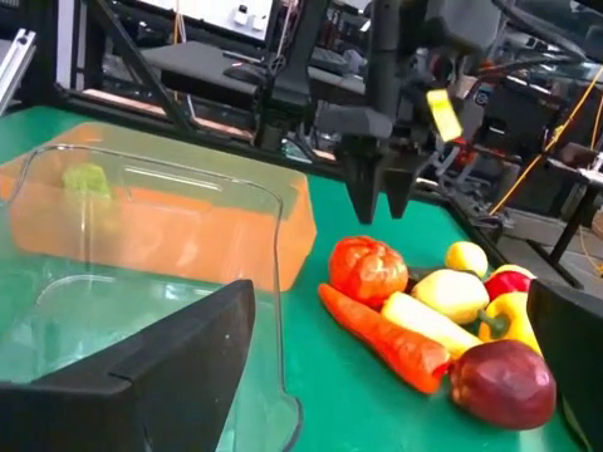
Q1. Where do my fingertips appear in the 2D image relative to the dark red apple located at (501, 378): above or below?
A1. above

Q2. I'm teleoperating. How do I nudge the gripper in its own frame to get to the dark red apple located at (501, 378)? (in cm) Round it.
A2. 9 cm to the right, then 16 cm down, then 15 cm forward

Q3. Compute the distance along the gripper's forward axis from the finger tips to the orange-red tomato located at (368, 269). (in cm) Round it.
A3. 25 cm

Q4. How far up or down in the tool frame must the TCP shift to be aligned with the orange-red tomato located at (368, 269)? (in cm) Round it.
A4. 12 cm down

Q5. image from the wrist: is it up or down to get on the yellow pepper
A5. down

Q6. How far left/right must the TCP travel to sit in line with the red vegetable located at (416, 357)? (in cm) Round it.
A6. 3 cm to the right

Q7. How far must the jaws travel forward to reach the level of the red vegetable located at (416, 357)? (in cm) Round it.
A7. 17 cm

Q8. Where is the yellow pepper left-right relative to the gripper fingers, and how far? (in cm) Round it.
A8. 12 cm to the right

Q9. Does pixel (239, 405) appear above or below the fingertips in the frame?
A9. below

